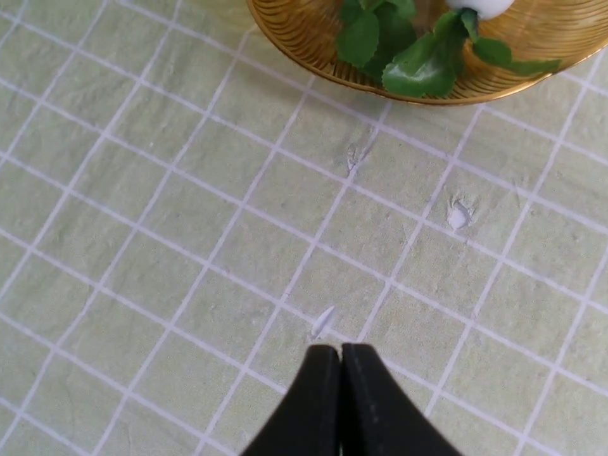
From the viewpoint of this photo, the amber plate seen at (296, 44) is 330mm away.
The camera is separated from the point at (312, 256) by 324mm.
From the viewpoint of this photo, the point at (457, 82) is 323mm away.
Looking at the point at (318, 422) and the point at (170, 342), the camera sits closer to the point at (318, 422).
